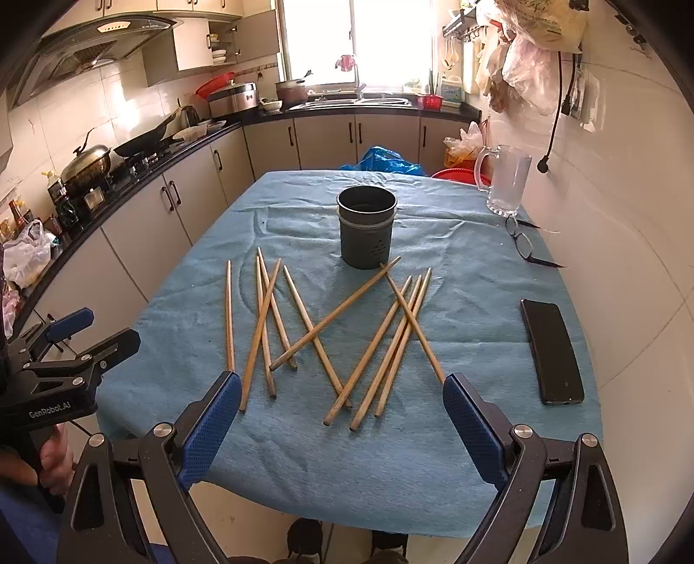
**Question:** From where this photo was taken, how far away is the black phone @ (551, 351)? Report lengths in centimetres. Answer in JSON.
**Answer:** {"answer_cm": 26.4}

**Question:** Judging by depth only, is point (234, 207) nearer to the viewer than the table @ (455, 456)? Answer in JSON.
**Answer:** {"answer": false}

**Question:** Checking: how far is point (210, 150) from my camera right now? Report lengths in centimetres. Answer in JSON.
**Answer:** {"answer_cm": 113.1}

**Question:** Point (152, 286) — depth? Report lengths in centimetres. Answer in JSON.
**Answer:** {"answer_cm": 94.3}

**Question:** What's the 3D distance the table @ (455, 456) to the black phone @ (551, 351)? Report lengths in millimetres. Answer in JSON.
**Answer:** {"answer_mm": 192}

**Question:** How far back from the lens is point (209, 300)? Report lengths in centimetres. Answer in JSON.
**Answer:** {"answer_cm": 36.3}

